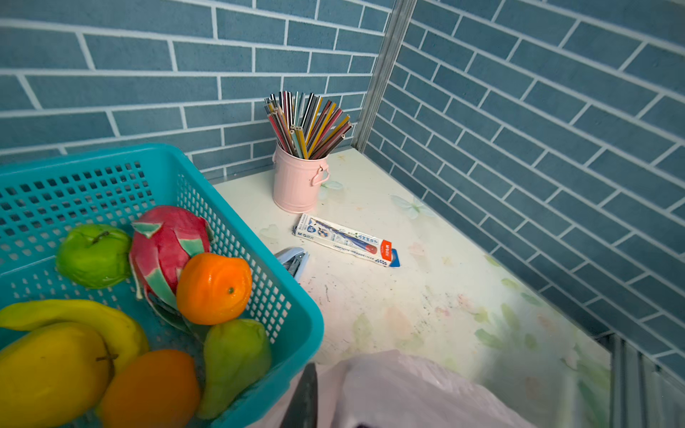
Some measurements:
Question: If you had to point to where the dragon fruit at <172, 235> isn't, would you point right or left of centre?
Answer: Right

Question: Suppose the green fruit at <91, 260> were carried across to the other side of the gripper. Would the gripper then be to the right of it, as the camera sees it?
Answer: No

Question: Would you need to subtract from the orange at <151, 397>'s x-coordinate to reach the centre's x?
Answer: No

Question: Which of the green fruit at <91, 260> or the orange at <151, 397> sits with a smaller gap to the image's lower border?
Answer: The orange

